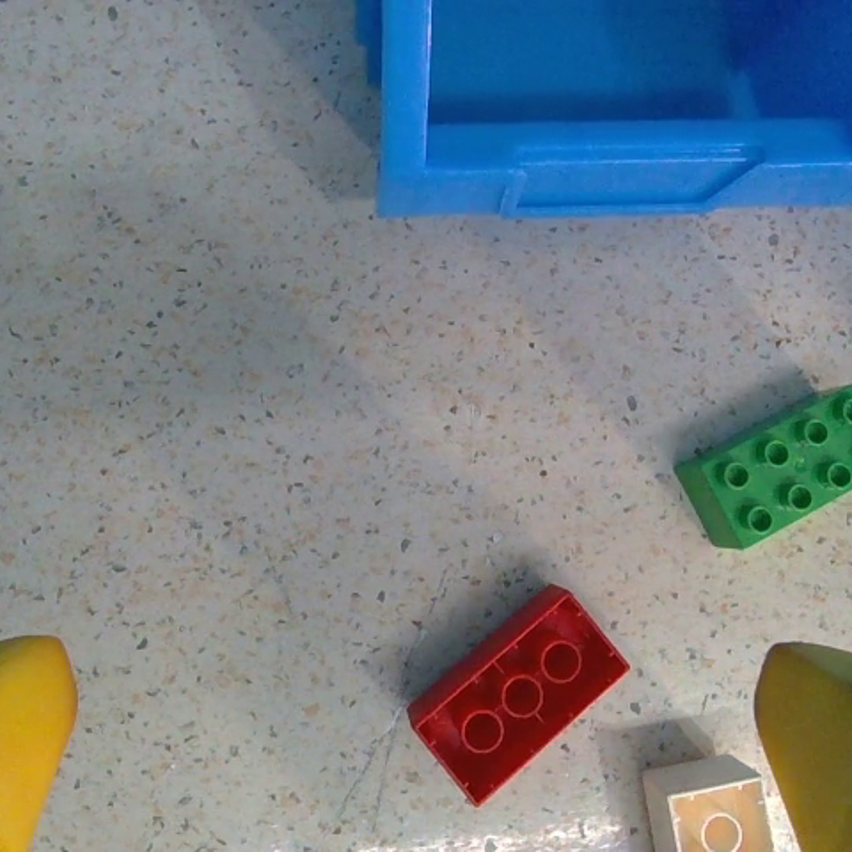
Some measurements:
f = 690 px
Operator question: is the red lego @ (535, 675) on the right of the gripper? yes
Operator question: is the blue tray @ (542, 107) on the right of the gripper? yes
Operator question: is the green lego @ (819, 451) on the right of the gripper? yes
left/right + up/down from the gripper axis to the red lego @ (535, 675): 1.5 inches right, 3.8 inches down
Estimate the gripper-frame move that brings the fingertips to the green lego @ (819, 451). 5.4 inches right, 1.6 inches down, 5.4 inches forward
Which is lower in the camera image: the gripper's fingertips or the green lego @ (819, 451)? the gripper's fingertips
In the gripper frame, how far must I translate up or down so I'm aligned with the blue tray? 2.4 inches up
